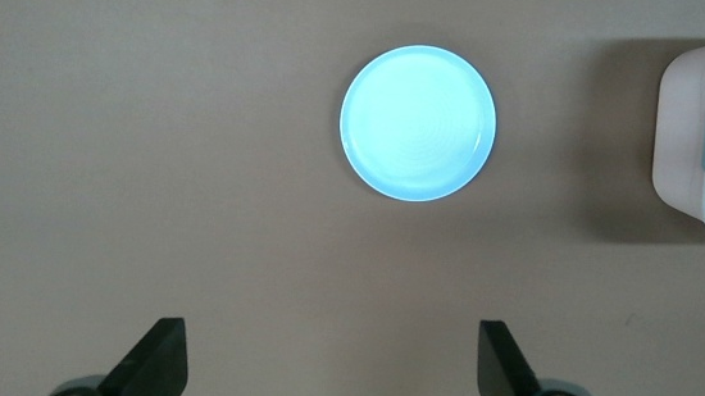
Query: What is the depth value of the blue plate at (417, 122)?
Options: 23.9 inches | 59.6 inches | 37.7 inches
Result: 23.9 inches
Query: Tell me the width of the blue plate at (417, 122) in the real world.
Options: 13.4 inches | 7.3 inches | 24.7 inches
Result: 7.3 inches
